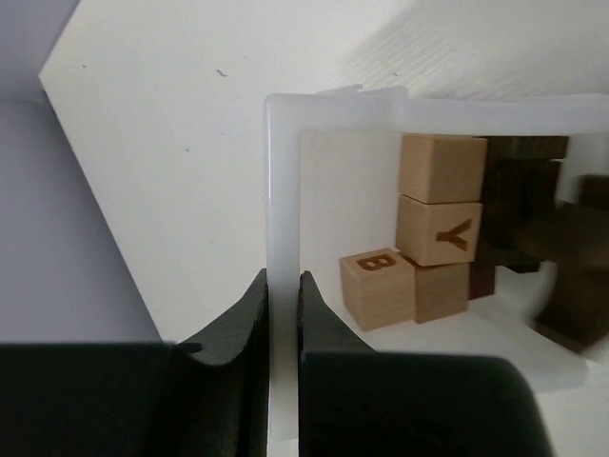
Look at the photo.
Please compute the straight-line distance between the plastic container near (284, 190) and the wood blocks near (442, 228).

Roughly 11.1 centimeters

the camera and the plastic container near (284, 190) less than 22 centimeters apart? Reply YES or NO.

YES

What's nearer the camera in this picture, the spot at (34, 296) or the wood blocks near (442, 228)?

The wood blocks near (442, 228)

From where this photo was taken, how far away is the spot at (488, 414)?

Roughly 3.1 centimeters

